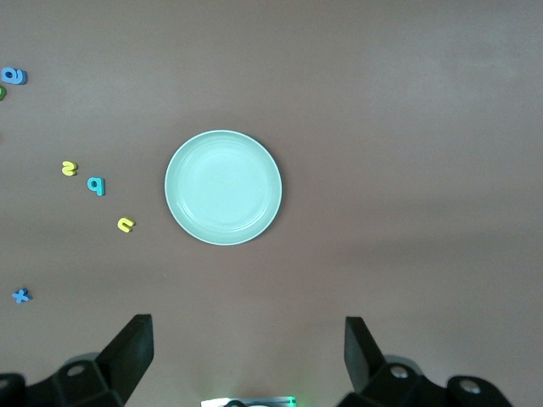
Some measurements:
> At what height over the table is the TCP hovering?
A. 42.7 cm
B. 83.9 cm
A
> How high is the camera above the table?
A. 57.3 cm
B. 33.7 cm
A
